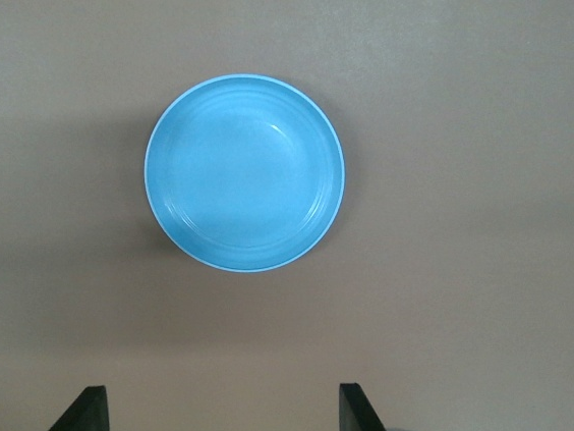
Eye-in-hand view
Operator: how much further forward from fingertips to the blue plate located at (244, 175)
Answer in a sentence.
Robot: Ignoring sideways offset, the blue plate located at (244, 175) is ahead of the fingertips along the gripper's axis by 10.0 in.
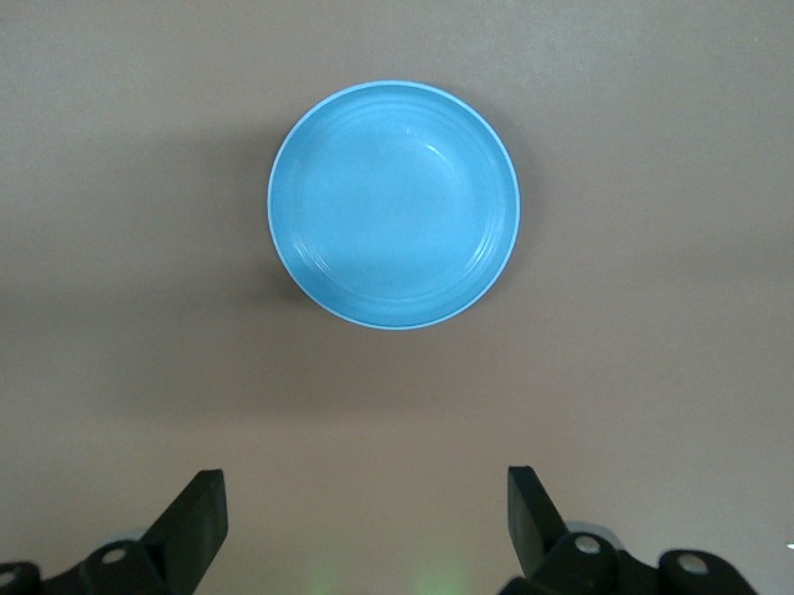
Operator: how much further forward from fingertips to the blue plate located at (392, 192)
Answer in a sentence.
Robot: Ignoring sideways offset, the blue plate located at (392, 192) is ahead of the fingertips along the gripper's axis by 9.4 in.
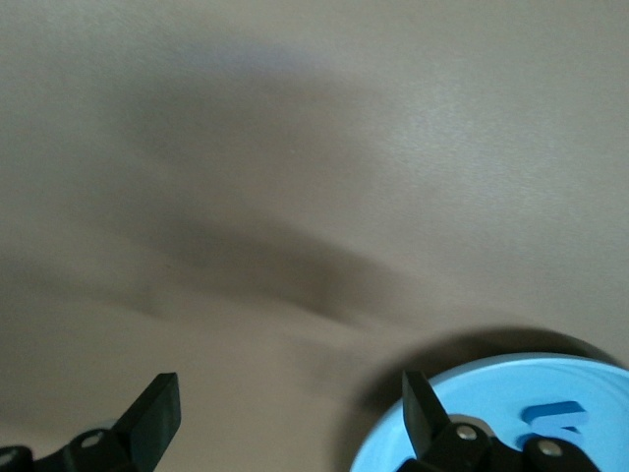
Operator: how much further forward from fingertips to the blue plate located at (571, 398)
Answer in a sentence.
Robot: Ignoring sideways offset, the blue plate located at (571, 398) is ahead of the fingertips along the gripper's axis by 1.6 in.
